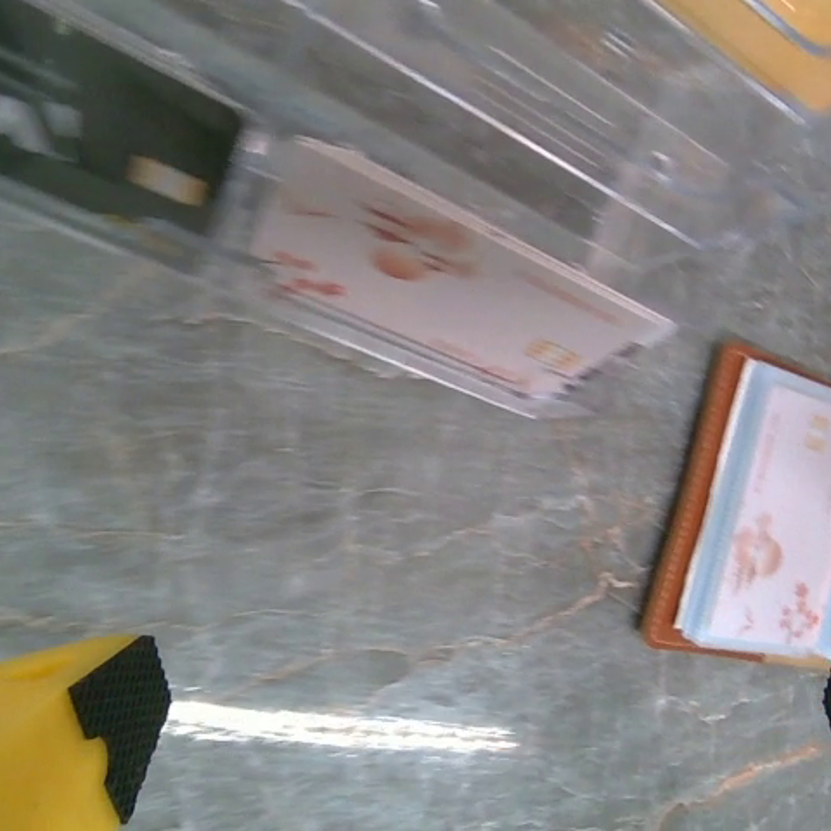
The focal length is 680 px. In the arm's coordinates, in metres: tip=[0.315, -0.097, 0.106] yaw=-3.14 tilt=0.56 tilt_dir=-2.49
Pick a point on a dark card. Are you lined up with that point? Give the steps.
Dark card: pixel (80, 113)
Going straight down, the gripper lands at: (335, 511)
Offset right in the picture ≈ -0.050 m
Offset up in the picture ≈ 0.086 m
Picture right, in the arm's axes = (cos(yaw), sin(yaw)) = (cos(-3.14), sin(-3.14)) = (-1.000, -0.002)
Picture up, in the arm's axes = (-sin(yaw), cos(yaw)) = (0.002, -1.000)
Move = offset right * picture right + offset up * picture up = -0.050 * (-1.000, -0.002) + 0.086 * (0.002, -1.000) = (0.050, -0.086) m
Goal = tip + move = (0.315, -0.097) + (0.050, -0.086) = (0.365, -0.183) m
Length of the move = sqrt(0.050^2 + (-0.086)^2) = 0.099 m
Lined up (within 0.02 m)? 0.099 >= 0.02, so no
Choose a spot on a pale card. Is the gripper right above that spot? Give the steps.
Pale card: pixel (445, 279)
Going straight down, the gripper lands at: (335, 511)
Offset right in the picture ≈ 0.019 m
Offset up in the picture ≈ 0.058 m
Picture right, in the arm's axes = (cos(yaw), sin(yaw)) = (cos(-3.14), sin(-3.14)) = (-1.000, -0.002)
Picture up, in the arm's axes = (-sin(yaw), cos(yaw)) = (0.002, -1.000)
Move = offset right * picture right + offset up * picture up = 0.019 * (-1.000, -0.002) + 0.058 * (0.002, -1.000) = (-0.019, -0.058) m
Goal = tip + move = (0.315, -0.097) + (-0.019, -0.058) = (0.296, -0.155) m
Length of the move = sqrt((-0.019)^2 + (-0.058)^2) = 0.061 m
Lined up (within 0.02 m)? 0.061 >= 0.02, so no
